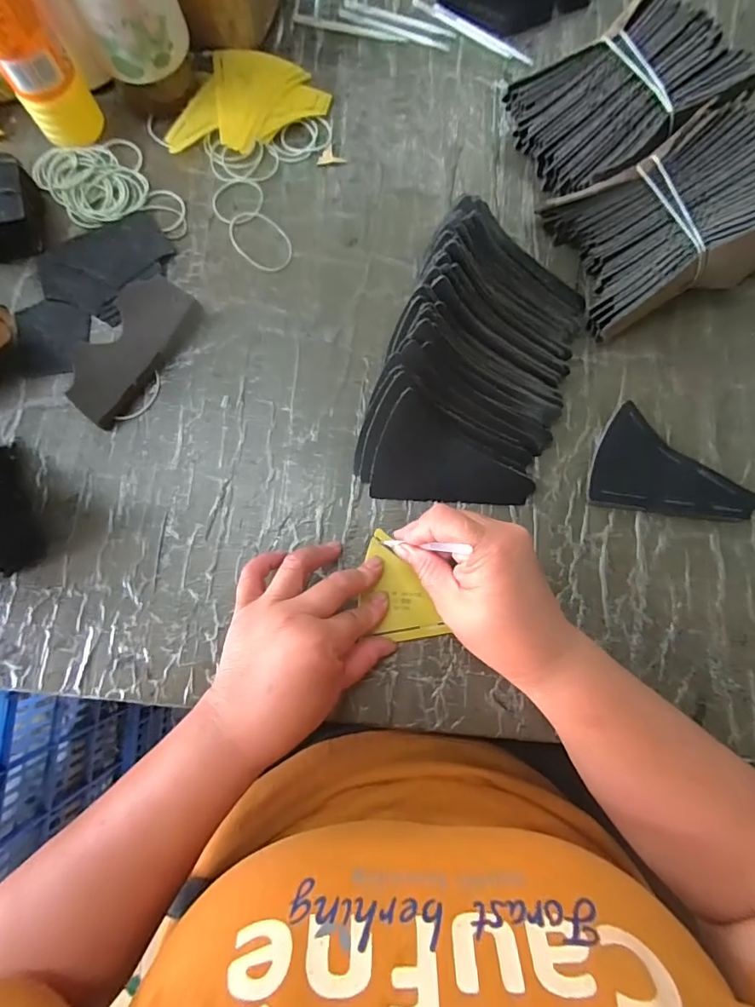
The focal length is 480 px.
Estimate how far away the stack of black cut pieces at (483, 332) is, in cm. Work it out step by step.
Opposite edges: (482, 199), (380, 500)
Real size: about 24.3 cm
Size in pixels = sqrt((482 - 380)^2 + (500 - 199)^2) = 318 px
Distance = focal length * real size / size in pixels = 480 * 24.3 / 318 = 36.7 cm
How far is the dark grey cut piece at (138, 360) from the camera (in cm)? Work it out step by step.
Opposite edges: (179, 288), (76, 408)
Real size: about 12.9 cm
Size in pixels = sqrt((179 - 76)^2 + (408 - 288)^2) = 158 px
Distance = focal length * real size / size in pixels = 480 * 12.9 / 158 = 39.2 cm
